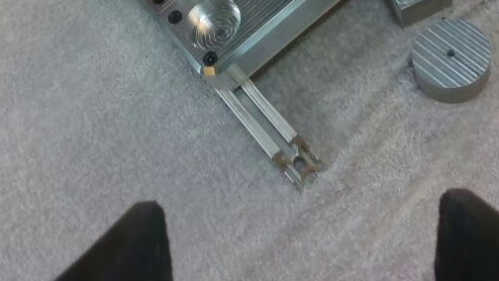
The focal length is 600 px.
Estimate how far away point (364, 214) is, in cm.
39.4
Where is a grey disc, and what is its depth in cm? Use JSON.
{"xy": [451, 57], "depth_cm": 39.2}
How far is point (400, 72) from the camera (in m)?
0.426
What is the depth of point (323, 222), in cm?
39.9
